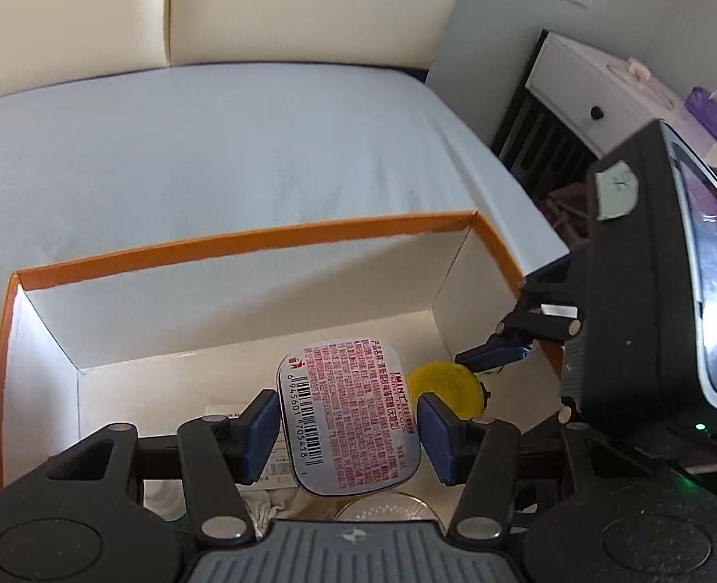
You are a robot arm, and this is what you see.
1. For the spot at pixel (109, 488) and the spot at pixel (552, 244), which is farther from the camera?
the spot at pixel (552, 244)
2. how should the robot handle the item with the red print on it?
keep a firm but gentle grip on its two sides so it doesn't slip or get squashed.
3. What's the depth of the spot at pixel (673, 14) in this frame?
28.1in
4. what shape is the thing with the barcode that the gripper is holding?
a square with rounded corners
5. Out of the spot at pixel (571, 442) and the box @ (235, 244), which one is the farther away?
the box @ (235, 244)
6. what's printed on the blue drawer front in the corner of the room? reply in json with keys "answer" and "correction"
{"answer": null, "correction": "the drawer front is white, not blue, and it just has a dark round knob with no visible print"}
